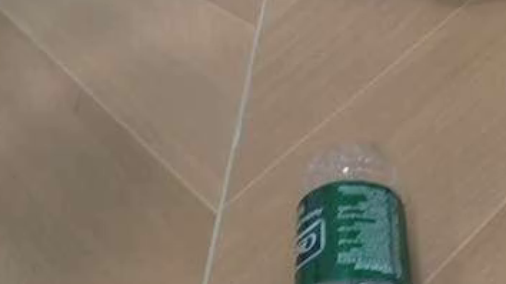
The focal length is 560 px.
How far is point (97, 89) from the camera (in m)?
0.504
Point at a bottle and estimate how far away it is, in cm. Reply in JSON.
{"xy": [352, 271], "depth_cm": 26.2}
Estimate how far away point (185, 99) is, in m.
0.462
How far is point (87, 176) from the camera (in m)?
0.435
